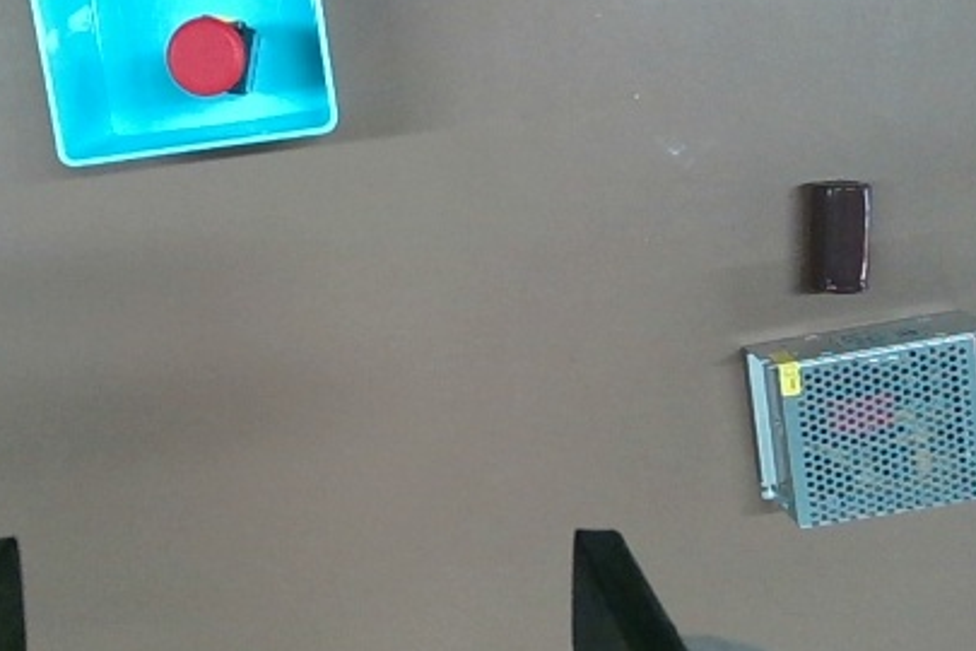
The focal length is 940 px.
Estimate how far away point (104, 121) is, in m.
0.533
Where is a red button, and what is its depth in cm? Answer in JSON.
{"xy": [206, 54], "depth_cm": 45.7}
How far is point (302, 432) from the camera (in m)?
0.564
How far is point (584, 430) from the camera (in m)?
0.559
